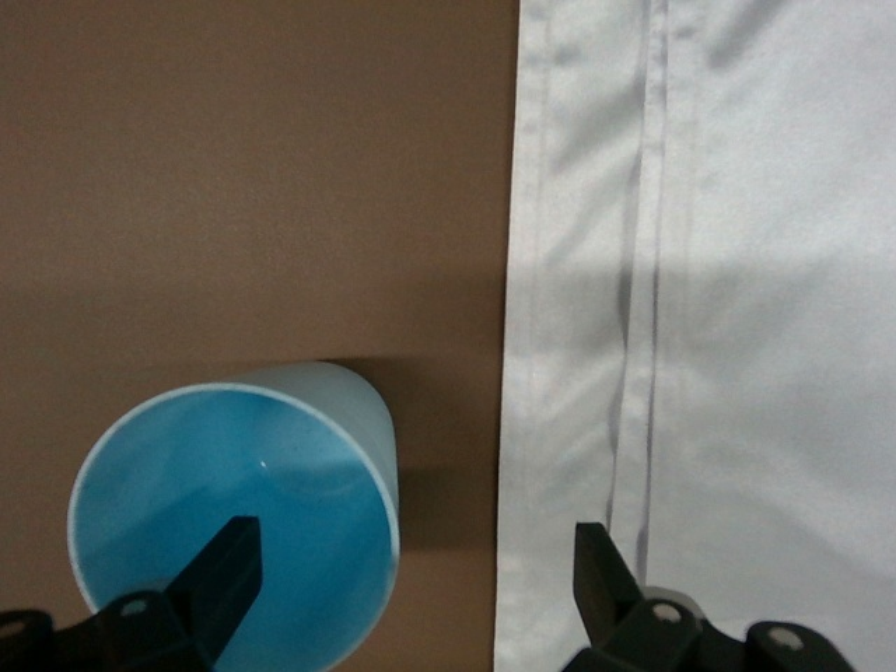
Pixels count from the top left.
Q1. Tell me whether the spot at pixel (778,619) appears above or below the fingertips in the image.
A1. Below

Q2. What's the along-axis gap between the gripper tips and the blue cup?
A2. 0.042 metres

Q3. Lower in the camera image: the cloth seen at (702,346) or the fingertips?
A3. The fingertips

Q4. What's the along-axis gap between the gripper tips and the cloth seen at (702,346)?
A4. 0.039 metres

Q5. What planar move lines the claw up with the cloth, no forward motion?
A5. 0.102 metres to the right / 0.057 metres up

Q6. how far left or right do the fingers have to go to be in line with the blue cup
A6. 0.052 metres to the left

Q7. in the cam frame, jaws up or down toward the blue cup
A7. Up

